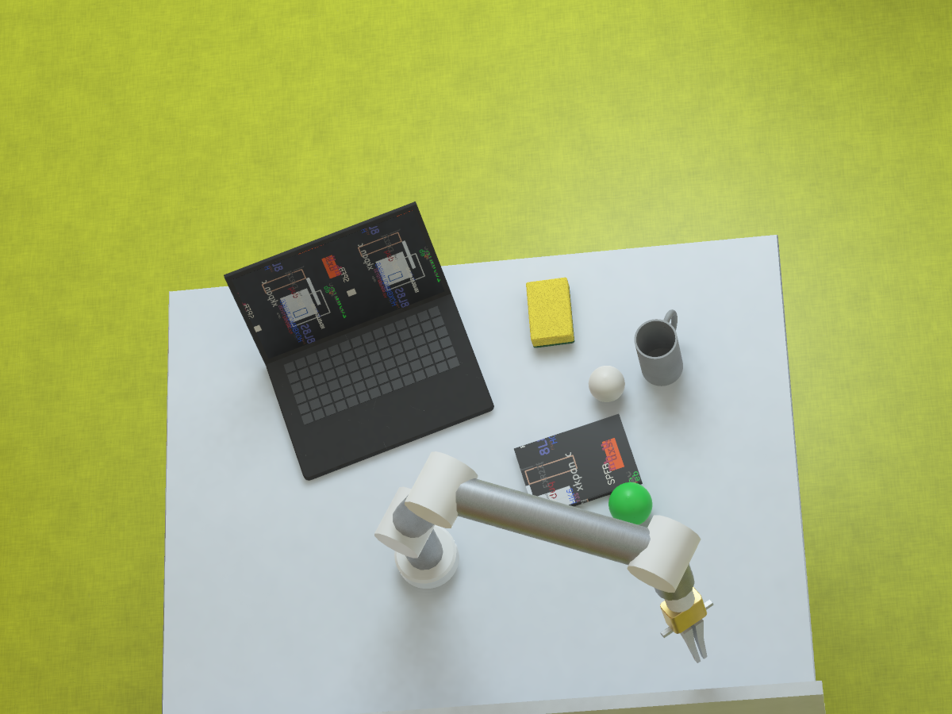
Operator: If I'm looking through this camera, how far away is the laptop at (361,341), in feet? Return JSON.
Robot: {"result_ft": 13.4}
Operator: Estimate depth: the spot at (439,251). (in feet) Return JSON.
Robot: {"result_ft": 16.1}
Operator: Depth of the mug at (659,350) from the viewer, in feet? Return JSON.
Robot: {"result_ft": 13.2}
